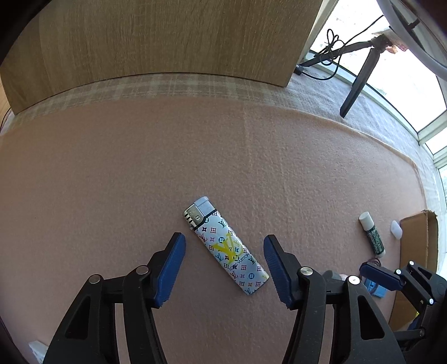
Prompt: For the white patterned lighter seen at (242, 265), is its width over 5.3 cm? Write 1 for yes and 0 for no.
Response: 0

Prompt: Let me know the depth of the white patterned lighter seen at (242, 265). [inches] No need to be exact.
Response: 5

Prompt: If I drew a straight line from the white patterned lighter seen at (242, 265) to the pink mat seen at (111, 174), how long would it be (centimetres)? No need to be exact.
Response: 14

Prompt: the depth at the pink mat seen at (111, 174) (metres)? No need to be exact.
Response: 0.13

